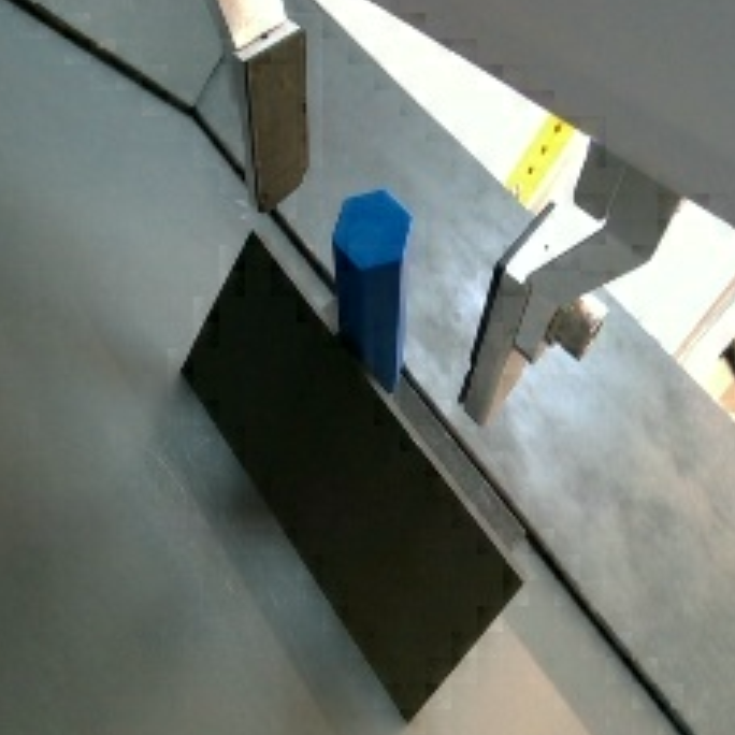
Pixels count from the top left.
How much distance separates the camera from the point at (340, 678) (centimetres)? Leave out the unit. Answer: 14.1
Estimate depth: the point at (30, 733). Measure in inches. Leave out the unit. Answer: 3.1
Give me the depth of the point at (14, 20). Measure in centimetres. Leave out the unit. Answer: 30.2
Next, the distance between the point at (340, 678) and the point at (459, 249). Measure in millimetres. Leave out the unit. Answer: 355
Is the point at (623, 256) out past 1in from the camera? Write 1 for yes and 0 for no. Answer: 1
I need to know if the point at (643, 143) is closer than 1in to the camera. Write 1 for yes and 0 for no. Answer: 0
